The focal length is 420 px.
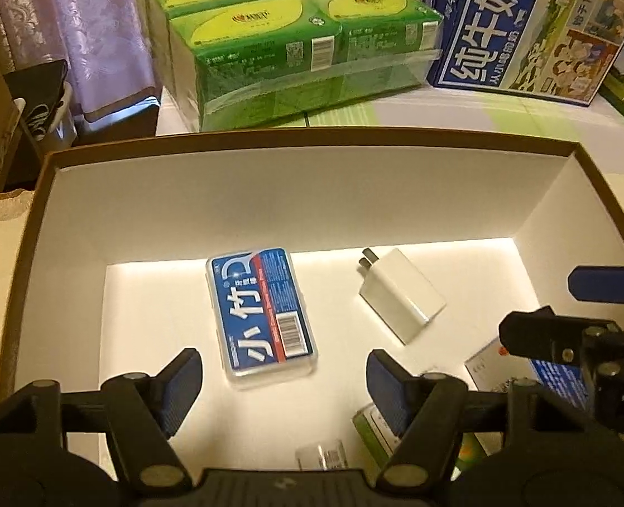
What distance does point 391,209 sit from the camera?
0.281 meters

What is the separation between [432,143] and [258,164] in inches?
4.02

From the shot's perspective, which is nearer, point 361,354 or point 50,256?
point 50,256

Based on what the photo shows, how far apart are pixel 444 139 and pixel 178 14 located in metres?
0.256

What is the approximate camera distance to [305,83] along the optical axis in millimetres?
350

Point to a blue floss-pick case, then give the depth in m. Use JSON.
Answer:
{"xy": [263, 317], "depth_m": 0.245}

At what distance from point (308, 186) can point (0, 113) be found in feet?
3.064

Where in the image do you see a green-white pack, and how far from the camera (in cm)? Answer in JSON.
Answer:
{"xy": [373, 431], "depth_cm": 23.3}

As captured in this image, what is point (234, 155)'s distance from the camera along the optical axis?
0.217 m

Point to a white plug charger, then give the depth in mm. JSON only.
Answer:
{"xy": [401, 300], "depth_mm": 256}

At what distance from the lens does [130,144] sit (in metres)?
0.198

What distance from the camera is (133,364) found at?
0.814ft

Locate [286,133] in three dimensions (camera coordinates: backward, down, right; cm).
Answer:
(-21.4, -6.3, -1.3)

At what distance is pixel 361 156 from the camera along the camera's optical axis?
233 millimetres

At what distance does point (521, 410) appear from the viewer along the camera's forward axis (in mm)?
76

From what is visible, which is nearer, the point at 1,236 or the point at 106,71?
the point at 1,236

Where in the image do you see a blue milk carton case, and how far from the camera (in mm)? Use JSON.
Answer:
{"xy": [529, 7], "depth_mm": 359}

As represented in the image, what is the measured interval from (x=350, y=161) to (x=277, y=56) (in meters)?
0.142

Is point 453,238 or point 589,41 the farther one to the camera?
point 589,41

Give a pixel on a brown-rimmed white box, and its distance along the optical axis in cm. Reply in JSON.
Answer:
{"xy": [317, 141], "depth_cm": 22.0}

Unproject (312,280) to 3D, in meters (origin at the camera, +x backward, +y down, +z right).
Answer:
(-0.298, 0.019, 0.001)

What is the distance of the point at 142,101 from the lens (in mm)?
1439
